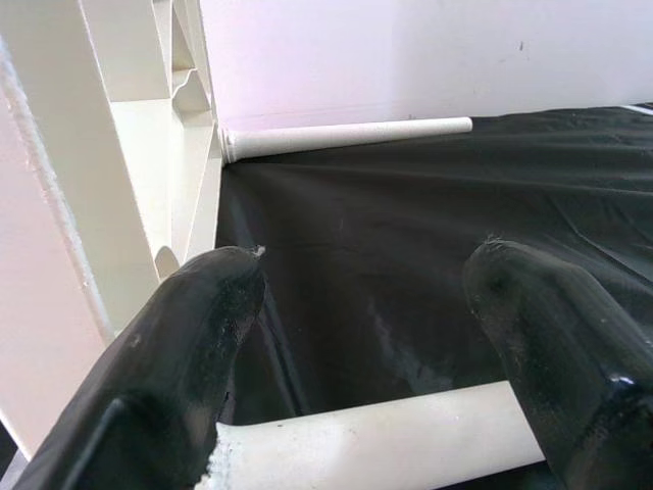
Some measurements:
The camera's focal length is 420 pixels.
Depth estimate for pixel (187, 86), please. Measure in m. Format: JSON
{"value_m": 0.391}
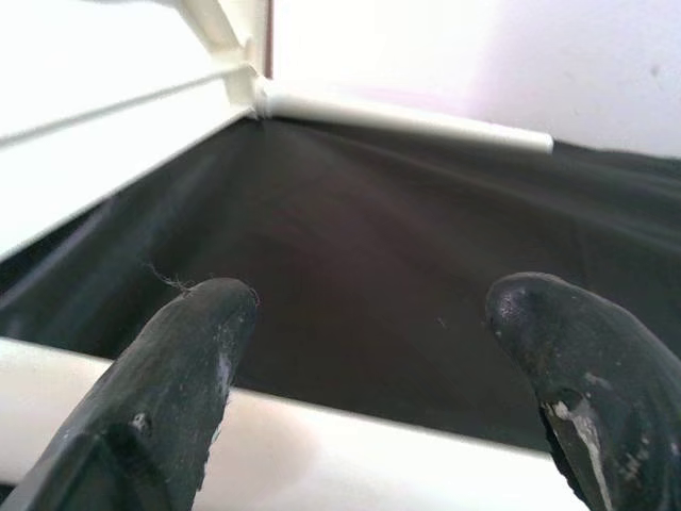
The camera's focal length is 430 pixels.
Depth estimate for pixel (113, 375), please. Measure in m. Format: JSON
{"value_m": 0.062}
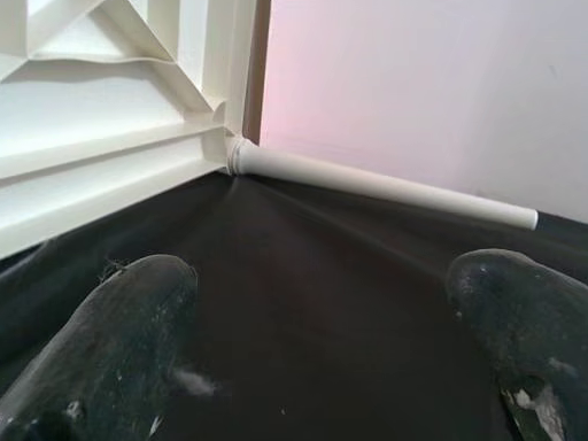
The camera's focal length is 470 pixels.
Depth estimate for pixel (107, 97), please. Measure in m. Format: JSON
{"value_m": 0.358}
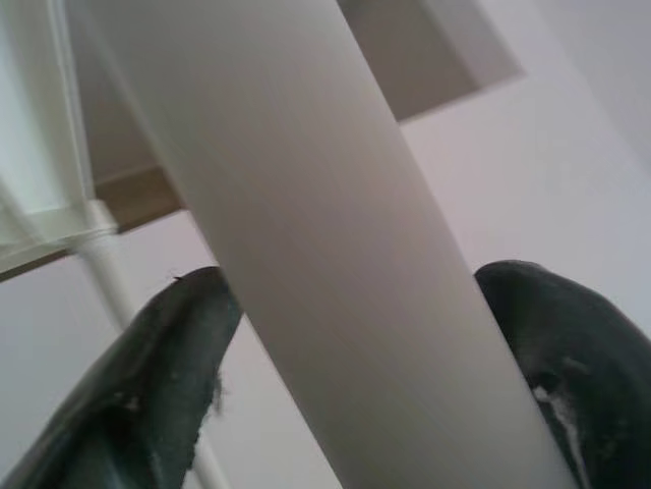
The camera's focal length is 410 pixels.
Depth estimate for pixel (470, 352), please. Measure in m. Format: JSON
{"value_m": 0.065}
